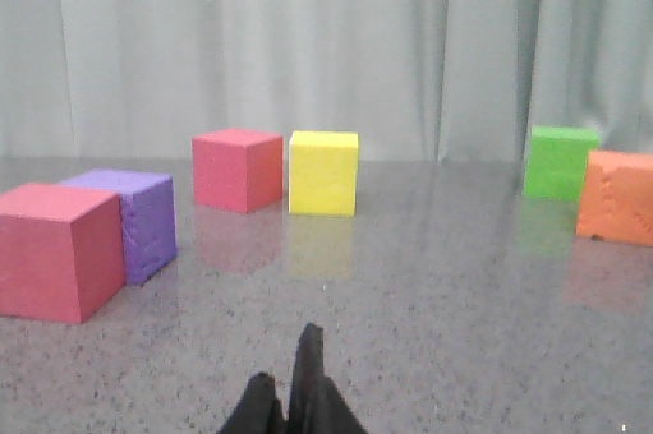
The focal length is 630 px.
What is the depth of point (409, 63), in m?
0.738
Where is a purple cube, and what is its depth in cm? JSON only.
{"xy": [147, 192], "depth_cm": 40.5}
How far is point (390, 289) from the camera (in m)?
0.412
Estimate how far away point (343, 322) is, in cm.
36.6
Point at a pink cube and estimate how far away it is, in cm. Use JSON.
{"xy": [47, 241], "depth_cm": 34.0}
